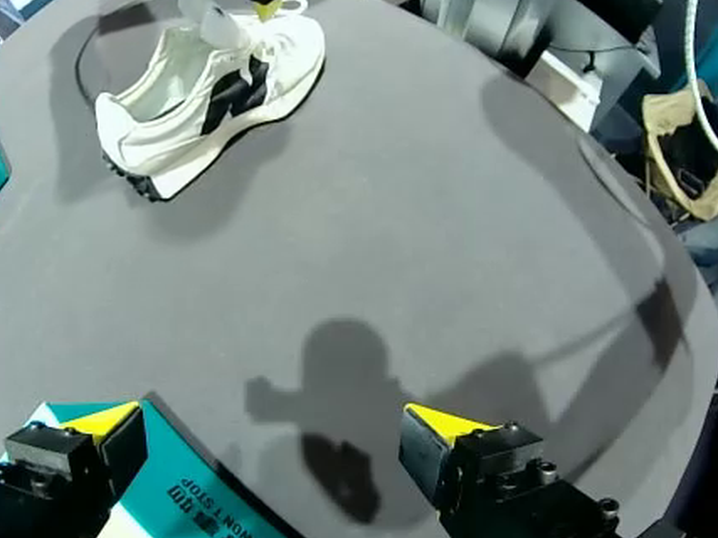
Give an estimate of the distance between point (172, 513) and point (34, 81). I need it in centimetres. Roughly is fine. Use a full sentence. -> The vector from point (172, 513) to point (34, 81) has a length of 71 cm.
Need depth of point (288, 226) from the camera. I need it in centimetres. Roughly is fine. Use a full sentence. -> The camera sees point (288, 226) at a depth of 33 cm.
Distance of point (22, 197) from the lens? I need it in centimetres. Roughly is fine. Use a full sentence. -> From where the picture was taken, point (22, 197) is about 30 cm away.
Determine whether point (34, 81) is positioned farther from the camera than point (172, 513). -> Yes
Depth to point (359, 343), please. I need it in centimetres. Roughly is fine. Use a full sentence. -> The depth of point (359, 343) is 30 cm.
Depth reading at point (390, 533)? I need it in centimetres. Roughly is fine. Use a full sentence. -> The camera is separated from point (390, 533) by 25 cm.
